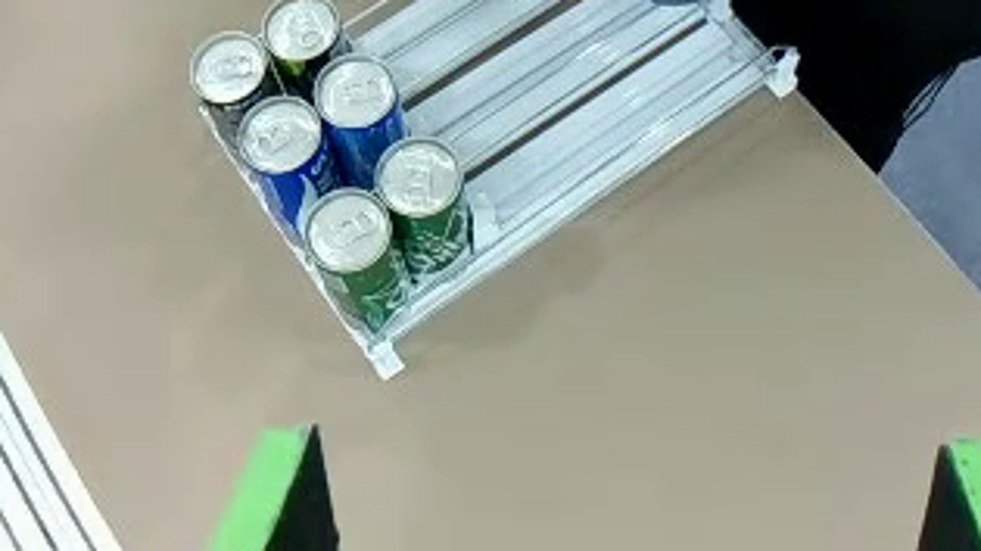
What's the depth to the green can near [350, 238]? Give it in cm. Somewhere near 63.7 cm.
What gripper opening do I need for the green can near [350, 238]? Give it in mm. About 47 mm, judging by the image.
